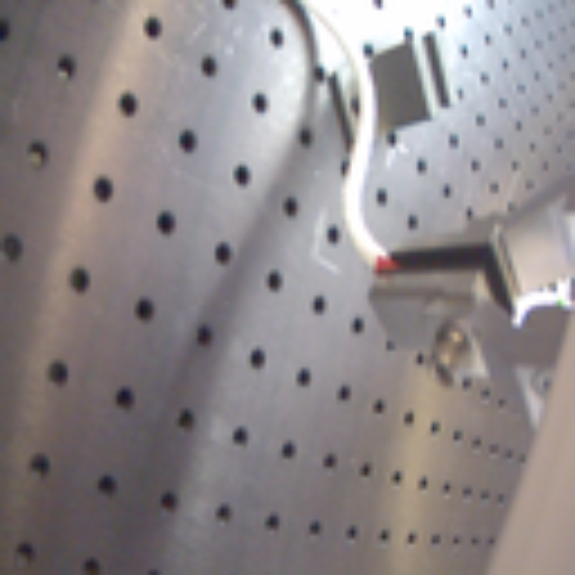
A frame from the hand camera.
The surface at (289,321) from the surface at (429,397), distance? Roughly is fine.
roughly 107 mm
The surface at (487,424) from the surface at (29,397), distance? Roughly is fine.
roughly 282 mm
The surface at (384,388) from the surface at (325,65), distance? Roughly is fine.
roughly 127 mm
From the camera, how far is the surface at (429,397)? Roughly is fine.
roughly 266 mm
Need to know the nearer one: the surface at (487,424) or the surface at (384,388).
the surface at (384,388)
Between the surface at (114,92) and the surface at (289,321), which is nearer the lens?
the surface at (114,92)
